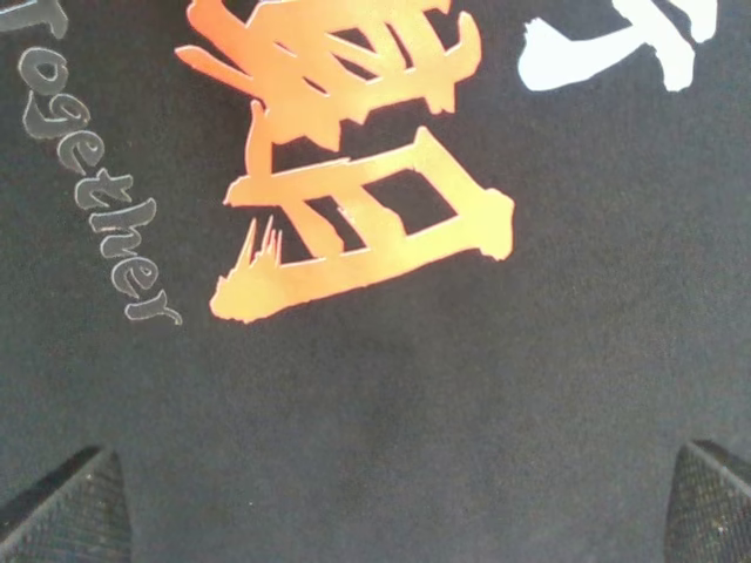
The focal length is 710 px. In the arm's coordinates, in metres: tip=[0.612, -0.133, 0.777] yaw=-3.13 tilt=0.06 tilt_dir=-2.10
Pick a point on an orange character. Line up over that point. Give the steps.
Orange character: pixel (353, 224)
Spot straight below the gripper: (371, 315)
Gap right in the image ~ -0.005 m
Gap up in the image ~ 0.024 m
Image right, in the arm's axes = (cos(yaw), sin(yaw)) = (cos(-3.13), sin(-3.13)) = (-1.000, -0.012)
Image up, in the arm's axes = (-sin(yaw), cos(yaw)) = (0.012, -1.000)
Move = gap right * image right + gap up * image up = -0.005 * (-1.000, -0.012) + 0.024 * (0.012, -1.000) = (0.005, -0.024) m
New position = tip + move = (0.612, -0.133) + (0.005, -0.024) = (0.617, -0.157) m
Length of the move = sqrt(0.005**2 + (-0.024)**2) = 0.025 m
Lined up already (within 0.02 m)? 0.025 >= 0.02, so no
